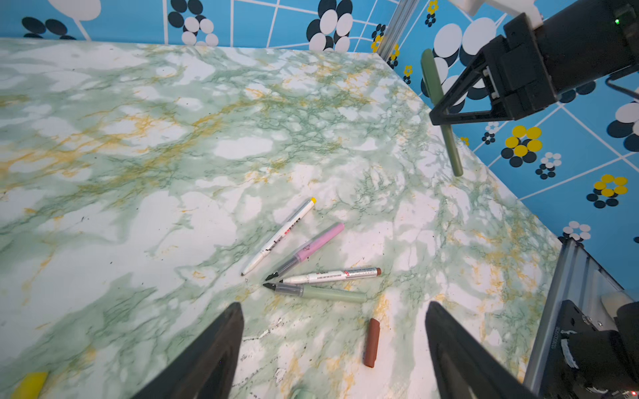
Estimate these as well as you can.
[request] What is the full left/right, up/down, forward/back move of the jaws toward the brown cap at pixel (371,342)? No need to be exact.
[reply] In gripper coordinates, the offset from the fingertips to the brown cap at pixel (371,342) is 0.05 m to the right, 0.16 m down and 0.08 m forward.
